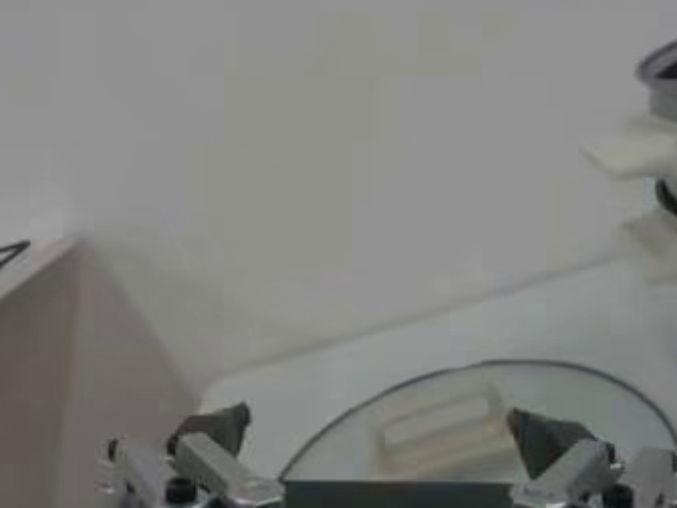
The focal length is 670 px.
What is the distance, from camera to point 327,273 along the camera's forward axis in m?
0.692

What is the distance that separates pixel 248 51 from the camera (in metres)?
0.629

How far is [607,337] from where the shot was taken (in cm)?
53.9

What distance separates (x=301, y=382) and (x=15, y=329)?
33.7 cm

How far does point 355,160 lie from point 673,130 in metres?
0.364

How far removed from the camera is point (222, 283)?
707 mm

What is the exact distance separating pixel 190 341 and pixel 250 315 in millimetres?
77

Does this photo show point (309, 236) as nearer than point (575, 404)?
No

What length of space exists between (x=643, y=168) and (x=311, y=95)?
14.82 inches

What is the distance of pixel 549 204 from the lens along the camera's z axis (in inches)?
25.62

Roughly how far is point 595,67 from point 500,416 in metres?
0.358

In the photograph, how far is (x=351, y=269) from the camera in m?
0.689

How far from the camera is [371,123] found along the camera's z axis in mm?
641

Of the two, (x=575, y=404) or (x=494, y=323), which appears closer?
(x=575, y=404)

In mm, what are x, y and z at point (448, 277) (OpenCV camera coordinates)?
(114, 24, 683)

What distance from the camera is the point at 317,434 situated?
551 millimetres

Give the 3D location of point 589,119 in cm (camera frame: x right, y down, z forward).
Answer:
(23.8, -12.7, 62.2)

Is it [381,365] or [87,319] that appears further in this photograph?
[87,319]

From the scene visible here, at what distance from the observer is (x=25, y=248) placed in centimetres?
64.5

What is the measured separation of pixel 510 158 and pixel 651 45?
0.160 meters

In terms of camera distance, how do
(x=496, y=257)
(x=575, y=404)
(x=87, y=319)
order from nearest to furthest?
1. (x=575, y=404)
2. (x=496, y=257)
3. (x=87, y=319)

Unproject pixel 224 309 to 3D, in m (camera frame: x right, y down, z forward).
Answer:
(-0.122, 0.060, 0.716)

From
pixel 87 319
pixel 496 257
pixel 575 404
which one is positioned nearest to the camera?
pixel 575 404
